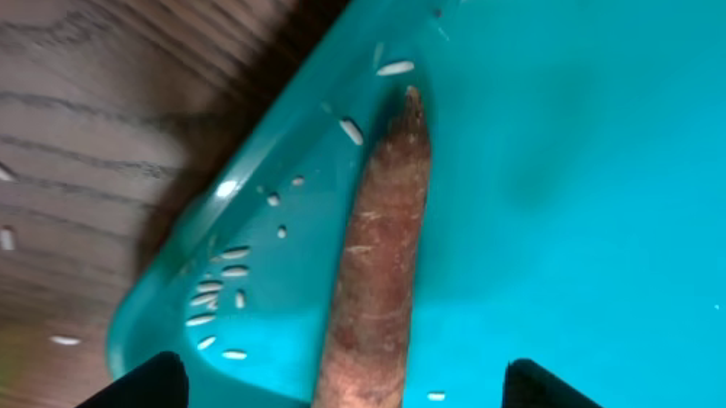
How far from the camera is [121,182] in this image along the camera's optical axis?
99 mm

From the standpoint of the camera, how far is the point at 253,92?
0.298 feet

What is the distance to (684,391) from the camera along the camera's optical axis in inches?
7.39

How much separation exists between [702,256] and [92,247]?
0.533ft

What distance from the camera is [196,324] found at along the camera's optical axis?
12.4 centimetres

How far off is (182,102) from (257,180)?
0.021 meters

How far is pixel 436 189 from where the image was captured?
0.350ft

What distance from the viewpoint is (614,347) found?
0.161 meters

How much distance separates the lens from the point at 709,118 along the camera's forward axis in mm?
106

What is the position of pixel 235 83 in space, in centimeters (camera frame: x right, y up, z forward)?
(-2.4, 2.3, 8.9)

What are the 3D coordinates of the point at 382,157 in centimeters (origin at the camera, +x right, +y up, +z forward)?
(0.4, 0.9, 8.7)

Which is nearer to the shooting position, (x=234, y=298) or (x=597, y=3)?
(x=597, y=3)

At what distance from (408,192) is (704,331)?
13.6cm

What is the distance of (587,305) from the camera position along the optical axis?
143 mm

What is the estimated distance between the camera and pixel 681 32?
0.302 ft

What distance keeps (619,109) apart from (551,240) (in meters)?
0.037

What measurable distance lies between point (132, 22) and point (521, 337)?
0.442 feet

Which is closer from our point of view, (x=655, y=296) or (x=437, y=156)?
(x=437, y=156)

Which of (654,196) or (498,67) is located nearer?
(498,67)

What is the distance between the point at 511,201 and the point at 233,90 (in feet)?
0.221

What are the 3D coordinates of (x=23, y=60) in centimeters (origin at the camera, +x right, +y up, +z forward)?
(-6.0, 2.5, 8.1)

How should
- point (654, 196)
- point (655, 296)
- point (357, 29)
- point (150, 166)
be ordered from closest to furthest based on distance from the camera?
point (357, 29), point (150, 166), point (654, 196), point (655, 296)

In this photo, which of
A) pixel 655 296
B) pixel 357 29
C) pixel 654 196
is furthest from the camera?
pixel 655 296
